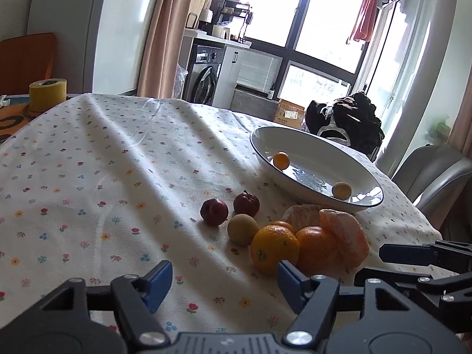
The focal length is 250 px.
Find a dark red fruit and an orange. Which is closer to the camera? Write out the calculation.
Dark red fruit: at (214, 211), depth ≈ 21.7 cm
Orange: at (274, 244), depth ≈ 18.1 cm
Depths: 18.1 < 21.7
Answer: orange
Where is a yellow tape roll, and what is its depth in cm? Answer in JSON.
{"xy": [46, 94], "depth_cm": 33.7}
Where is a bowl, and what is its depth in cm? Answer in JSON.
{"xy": [319, 162], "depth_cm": 38.8}
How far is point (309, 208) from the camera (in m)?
0.254
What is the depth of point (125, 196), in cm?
22.5
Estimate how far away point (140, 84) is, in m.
1.068
